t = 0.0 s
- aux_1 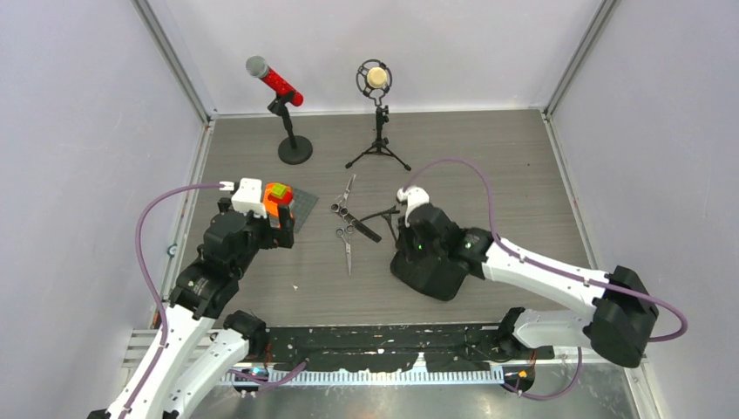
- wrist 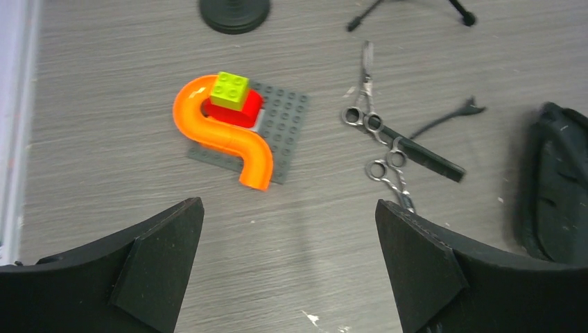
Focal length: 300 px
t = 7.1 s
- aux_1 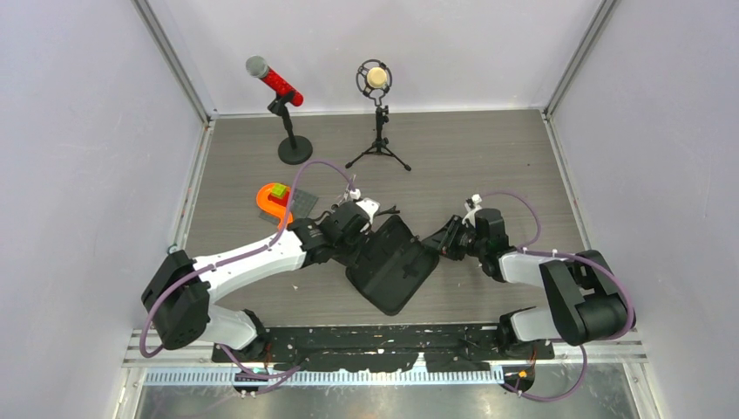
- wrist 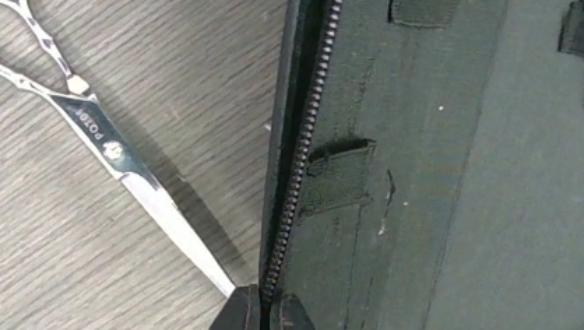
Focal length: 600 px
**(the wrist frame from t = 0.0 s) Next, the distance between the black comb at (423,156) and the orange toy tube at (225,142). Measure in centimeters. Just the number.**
25.4

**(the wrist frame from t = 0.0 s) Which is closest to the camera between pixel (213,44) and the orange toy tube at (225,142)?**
orange toy tube at (225,142)

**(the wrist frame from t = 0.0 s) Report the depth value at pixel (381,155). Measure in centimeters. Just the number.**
39.2

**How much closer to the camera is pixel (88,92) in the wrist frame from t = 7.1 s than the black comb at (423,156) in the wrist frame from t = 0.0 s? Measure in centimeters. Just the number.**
19.4

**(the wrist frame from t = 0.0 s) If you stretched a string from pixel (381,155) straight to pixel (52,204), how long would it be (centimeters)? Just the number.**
41.4

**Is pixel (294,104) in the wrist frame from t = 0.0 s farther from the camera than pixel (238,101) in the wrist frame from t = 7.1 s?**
Yes.

